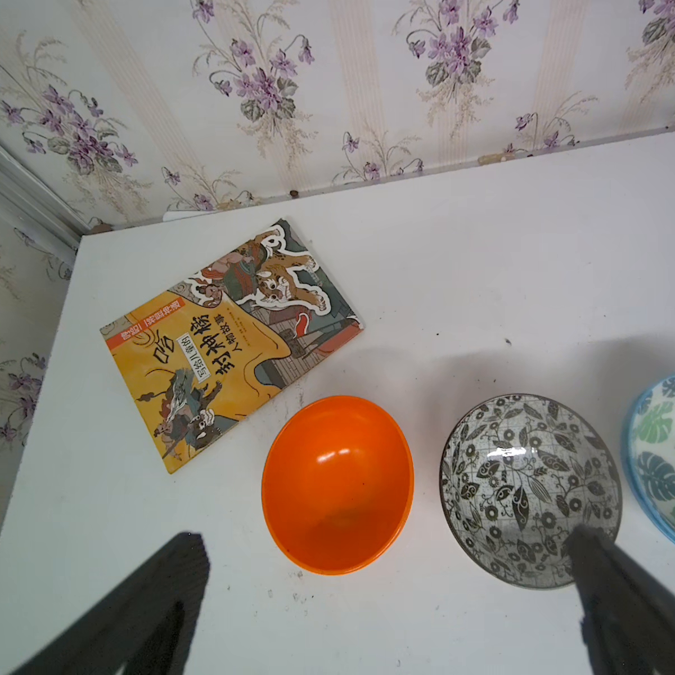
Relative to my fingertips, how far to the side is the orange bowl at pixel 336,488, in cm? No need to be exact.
Something like 4 centimetres left.
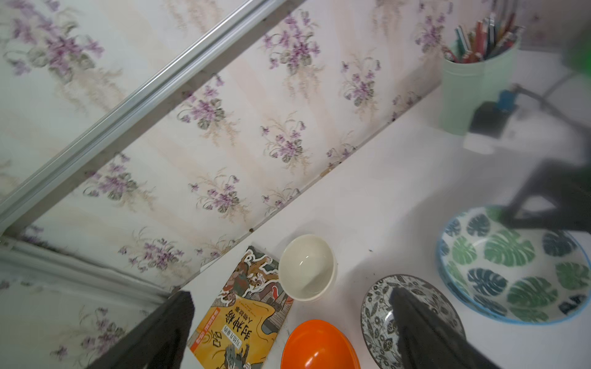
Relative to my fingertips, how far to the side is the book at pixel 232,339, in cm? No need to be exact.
Something like 12 centimetres left.
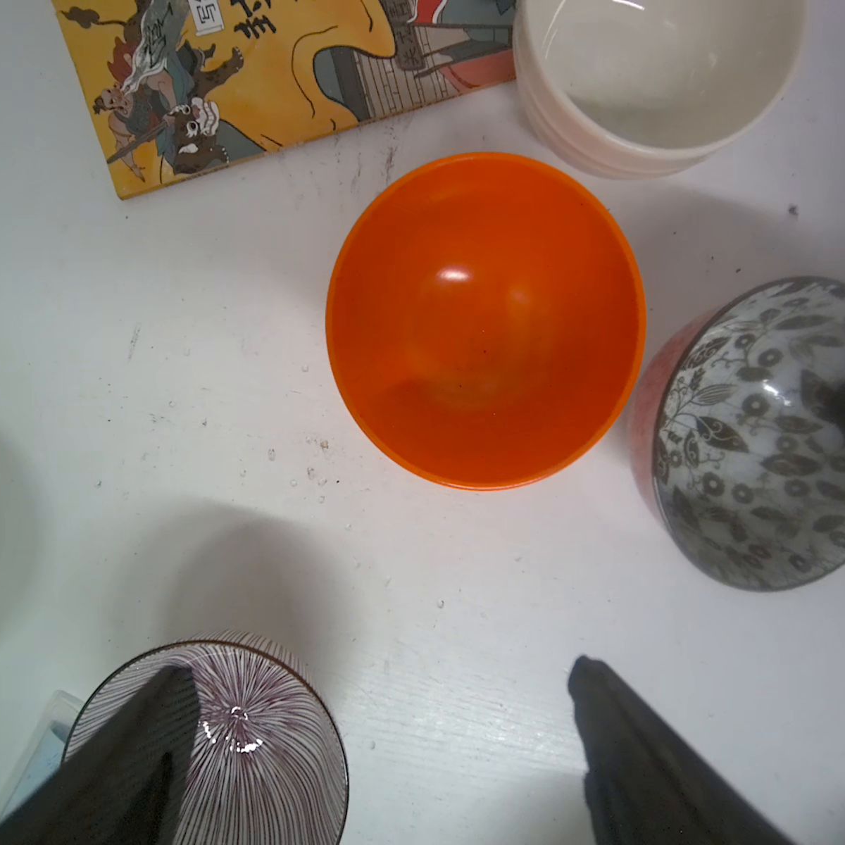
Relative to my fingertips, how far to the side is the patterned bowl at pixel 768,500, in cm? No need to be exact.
Something like 18 centimetres right.
